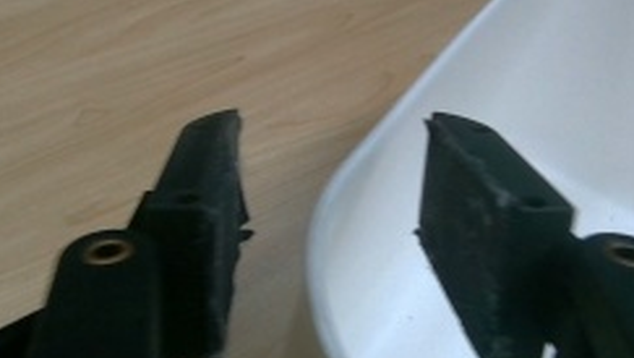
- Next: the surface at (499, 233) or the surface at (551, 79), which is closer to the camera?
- the surface at (499, 233)
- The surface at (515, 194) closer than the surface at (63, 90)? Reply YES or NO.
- YES
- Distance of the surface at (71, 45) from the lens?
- 328 millimetres
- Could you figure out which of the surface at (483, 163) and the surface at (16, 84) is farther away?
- the surface at (16, 84)
